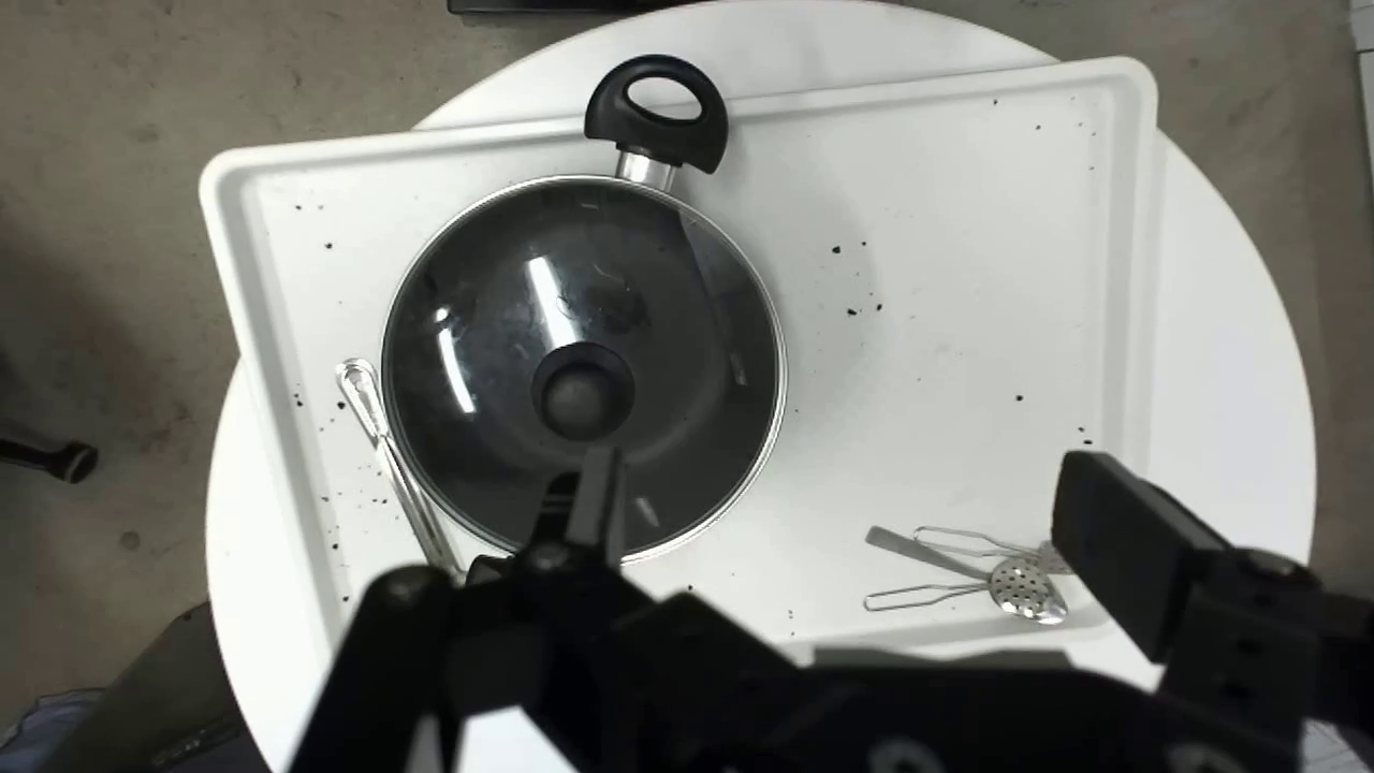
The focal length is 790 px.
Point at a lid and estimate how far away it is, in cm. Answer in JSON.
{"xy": [584, 323], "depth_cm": 52.7}
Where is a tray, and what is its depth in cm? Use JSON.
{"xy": [932, 205], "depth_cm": 57.5}
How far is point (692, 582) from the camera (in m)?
0.65
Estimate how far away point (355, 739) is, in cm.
8.1
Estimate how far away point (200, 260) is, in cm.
135.1
